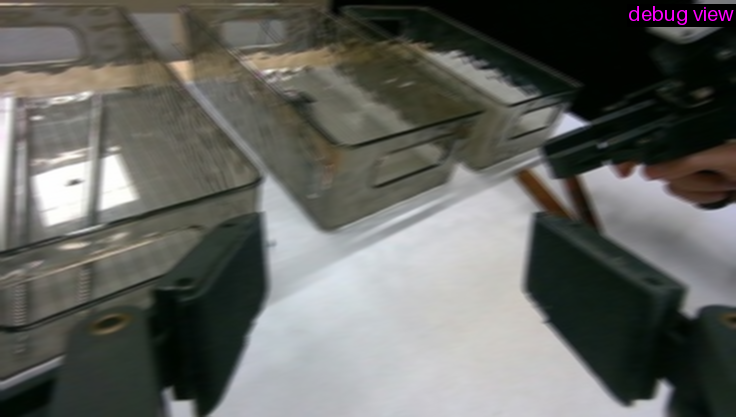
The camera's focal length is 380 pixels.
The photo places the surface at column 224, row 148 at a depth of 22.0 centimeters.
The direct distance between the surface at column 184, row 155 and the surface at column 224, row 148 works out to 9.7 centimeters.
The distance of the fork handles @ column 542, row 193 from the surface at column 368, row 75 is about 21.7 centimeters.
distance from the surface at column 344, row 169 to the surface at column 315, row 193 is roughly 3.8 centimeters
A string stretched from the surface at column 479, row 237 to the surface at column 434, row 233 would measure 4.0 centimeters.
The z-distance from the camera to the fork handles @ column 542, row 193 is 36.1 centimeters.
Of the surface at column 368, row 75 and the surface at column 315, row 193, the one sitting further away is the surface at column 368, row 75.
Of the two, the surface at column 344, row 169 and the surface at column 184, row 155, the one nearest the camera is the surface at column 344, row 169.
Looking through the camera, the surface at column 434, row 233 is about 30.2 centimeters away.
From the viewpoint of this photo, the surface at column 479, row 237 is 31.1 centimeters away.
